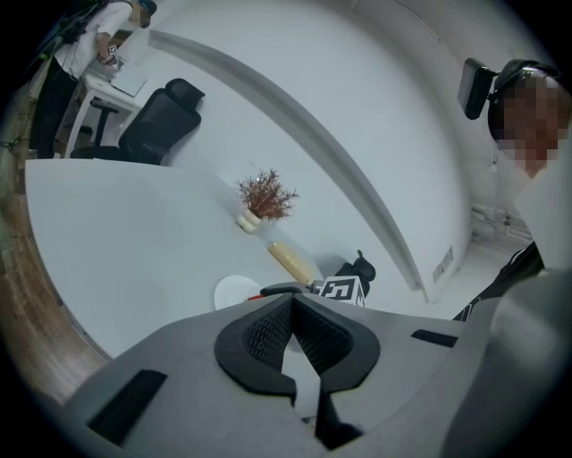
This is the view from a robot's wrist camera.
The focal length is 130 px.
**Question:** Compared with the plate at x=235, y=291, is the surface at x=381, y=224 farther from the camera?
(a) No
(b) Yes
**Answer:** b

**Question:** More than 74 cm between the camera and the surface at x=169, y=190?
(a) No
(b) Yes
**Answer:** a

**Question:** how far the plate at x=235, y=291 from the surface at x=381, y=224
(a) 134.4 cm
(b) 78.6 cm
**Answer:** a

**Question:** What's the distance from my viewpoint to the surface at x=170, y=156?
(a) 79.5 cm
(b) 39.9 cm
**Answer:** a

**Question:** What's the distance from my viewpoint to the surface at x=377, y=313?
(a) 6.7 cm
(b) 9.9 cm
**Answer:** a

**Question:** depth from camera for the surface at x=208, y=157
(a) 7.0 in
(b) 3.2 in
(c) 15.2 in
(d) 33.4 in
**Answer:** d

